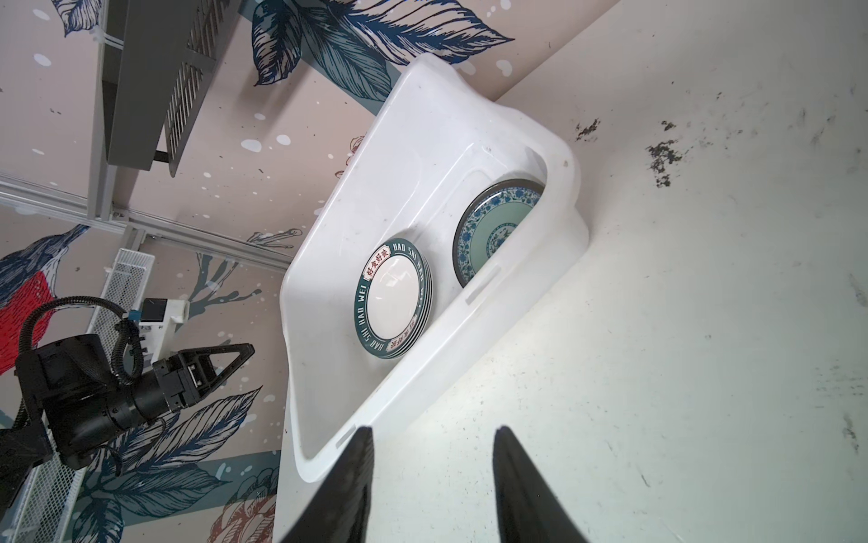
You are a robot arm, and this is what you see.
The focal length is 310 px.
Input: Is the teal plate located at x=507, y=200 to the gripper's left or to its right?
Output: right
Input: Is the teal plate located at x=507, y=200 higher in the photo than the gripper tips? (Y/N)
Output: Y
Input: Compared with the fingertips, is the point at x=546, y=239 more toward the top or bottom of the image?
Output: top
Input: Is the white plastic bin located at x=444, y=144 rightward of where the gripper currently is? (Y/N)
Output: Y
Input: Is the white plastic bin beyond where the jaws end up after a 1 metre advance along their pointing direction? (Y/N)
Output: N
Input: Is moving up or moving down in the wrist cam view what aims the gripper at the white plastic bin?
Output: up
